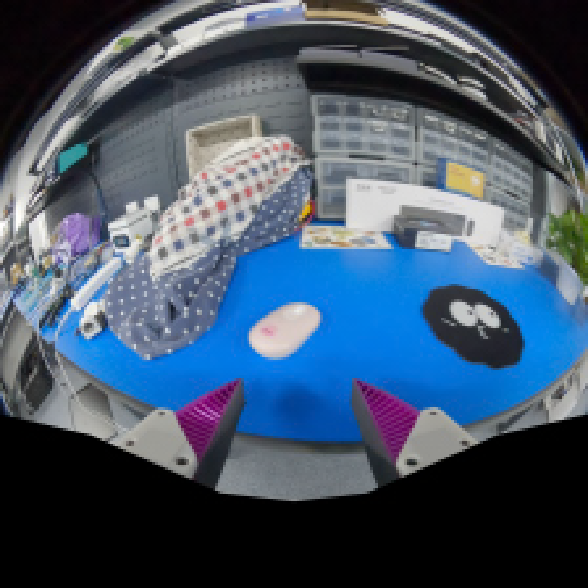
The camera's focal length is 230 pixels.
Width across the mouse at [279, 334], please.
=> 2.1 in
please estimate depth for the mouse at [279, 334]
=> 10.2 in
